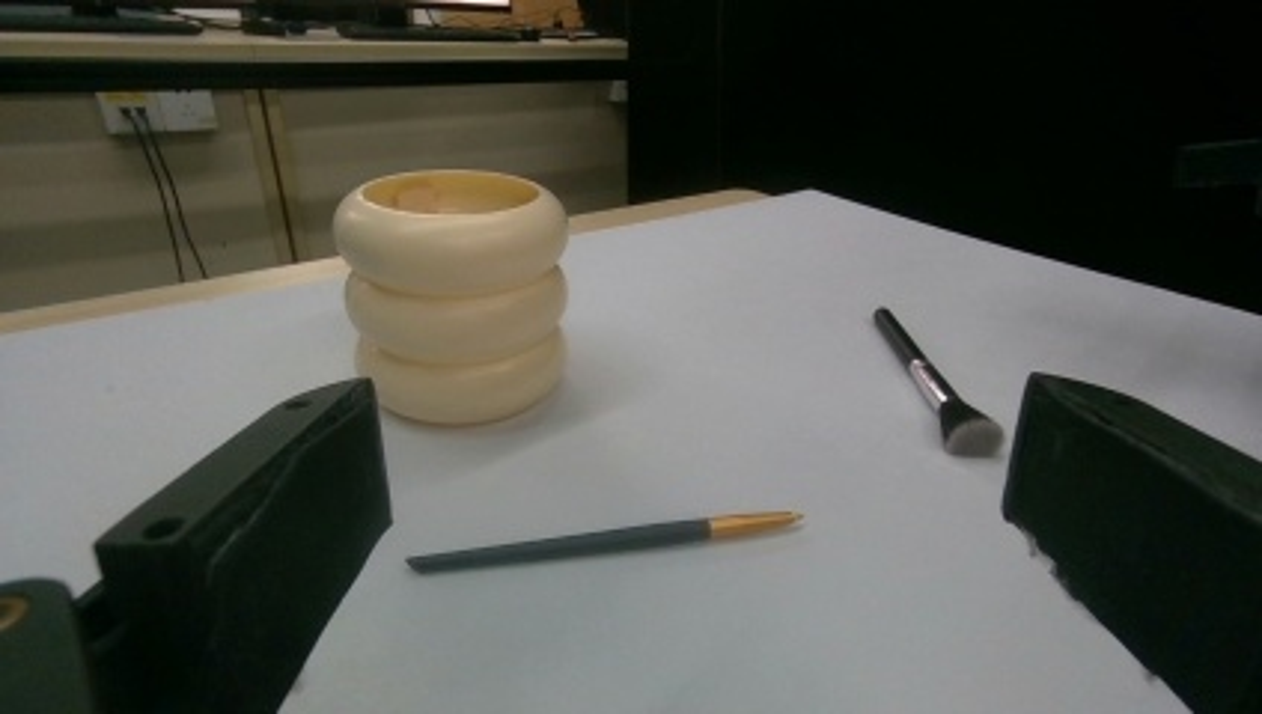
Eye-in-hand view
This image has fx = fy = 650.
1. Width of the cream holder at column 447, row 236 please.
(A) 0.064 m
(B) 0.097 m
(B) 0.097 m
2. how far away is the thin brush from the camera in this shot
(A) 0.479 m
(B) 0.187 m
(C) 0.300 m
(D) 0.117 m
(C) 0.300 m
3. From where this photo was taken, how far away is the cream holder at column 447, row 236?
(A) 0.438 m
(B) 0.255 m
(B) 0.255 m
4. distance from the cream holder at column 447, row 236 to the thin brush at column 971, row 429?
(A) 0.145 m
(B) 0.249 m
(B) 0.249 m
